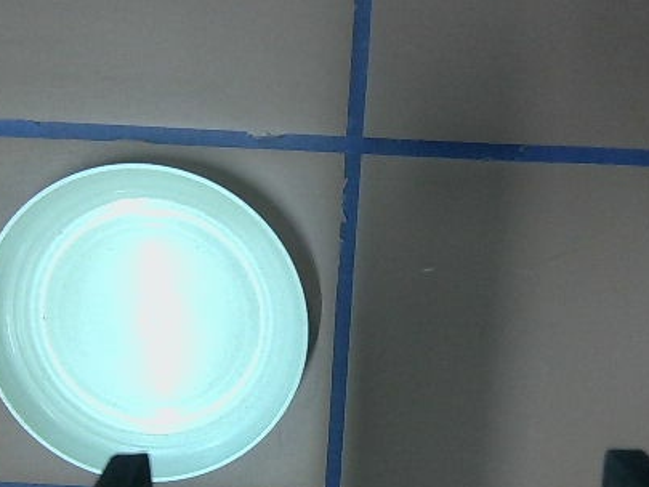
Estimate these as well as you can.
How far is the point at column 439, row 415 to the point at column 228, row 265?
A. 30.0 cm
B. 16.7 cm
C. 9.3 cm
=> B. 16.7 cm
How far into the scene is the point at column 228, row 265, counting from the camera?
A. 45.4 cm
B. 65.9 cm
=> A. 45.4 cm
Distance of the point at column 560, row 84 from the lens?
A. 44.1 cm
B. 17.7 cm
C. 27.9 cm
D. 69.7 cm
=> A. 44.1 cm
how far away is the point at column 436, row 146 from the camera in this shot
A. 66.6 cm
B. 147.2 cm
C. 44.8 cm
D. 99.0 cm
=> C. 44.8 cm
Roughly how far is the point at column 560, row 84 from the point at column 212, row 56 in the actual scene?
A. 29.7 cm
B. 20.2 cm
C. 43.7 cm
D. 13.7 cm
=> B. 20.2 cm
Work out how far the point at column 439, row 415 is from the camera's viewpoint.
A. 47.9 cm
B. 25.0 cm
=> A. 47.9 cm
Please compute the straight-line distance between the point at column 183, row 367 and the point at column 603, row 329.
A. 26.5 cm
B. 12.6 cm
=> A. 26.5 cm
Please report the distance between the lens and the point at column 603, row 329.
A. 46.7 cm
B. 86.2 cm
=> A. 46.7 cm
